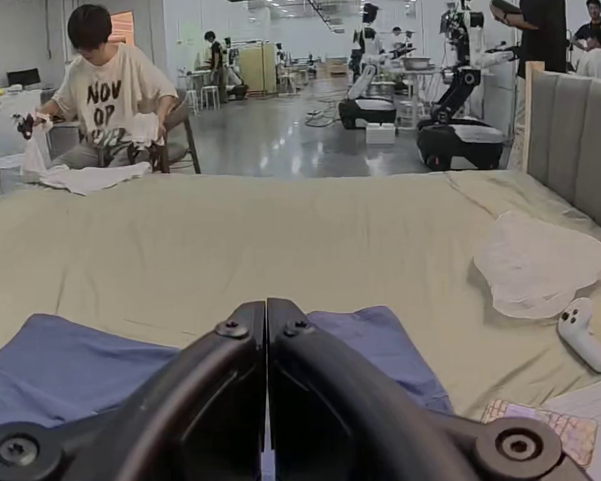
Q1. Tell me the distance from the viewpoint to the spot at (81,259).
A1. Roughly 71.4 cm

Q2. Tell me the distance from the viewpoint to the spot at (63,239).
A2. Roughly 78.8 cm

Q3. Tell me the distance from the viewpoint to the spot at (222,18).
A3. Roughly 652.1 cm

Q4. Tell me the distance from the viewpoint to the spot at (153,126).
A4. Roughly 148.1 cm

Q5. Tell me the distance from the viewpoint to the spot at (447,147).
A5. Roughly 249.6 cm

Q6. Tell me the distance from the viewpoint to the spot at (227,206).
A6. Roughly 98.5 cm

